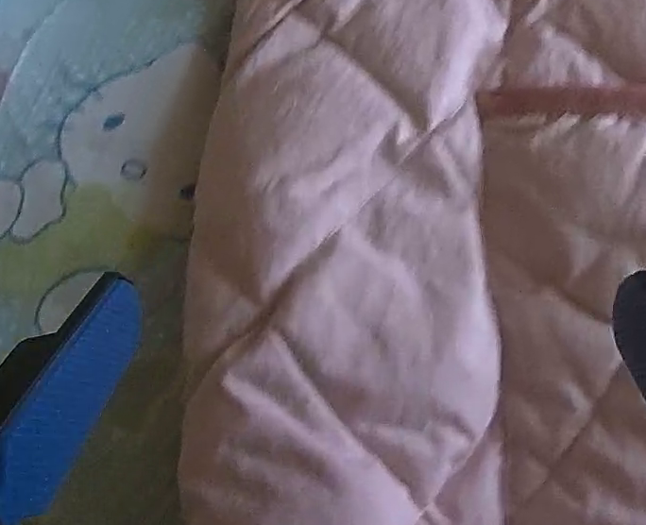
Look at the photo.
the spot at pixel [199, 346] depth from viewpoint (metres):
0.148
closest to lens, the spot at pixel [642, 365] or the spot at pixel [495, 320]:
spot at pixel [642, 365]
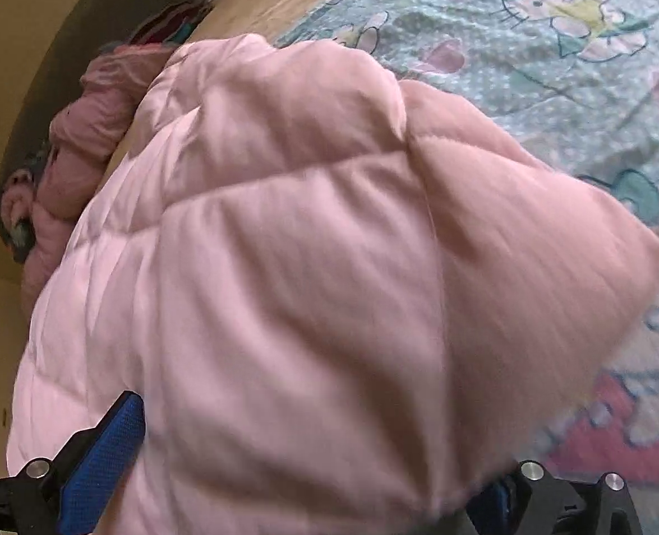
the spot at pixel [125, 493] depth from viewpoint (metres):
0.077
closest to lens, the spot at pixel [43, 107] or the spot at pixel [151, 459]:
spot at pixel [151, 459]
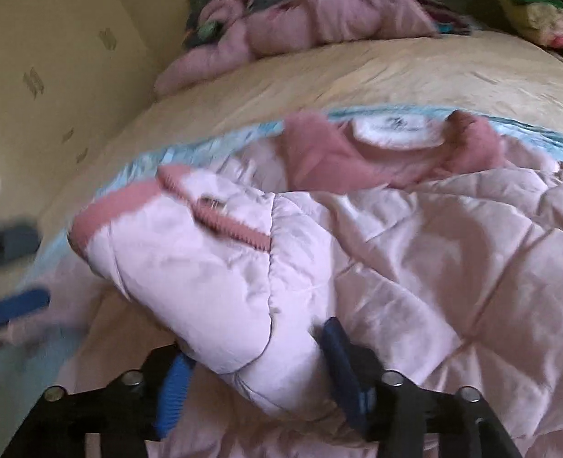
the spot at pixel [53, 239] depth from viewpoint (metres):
0.485
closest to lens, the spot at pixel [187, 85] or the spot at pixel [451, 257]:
spot at pixel [451, 257]
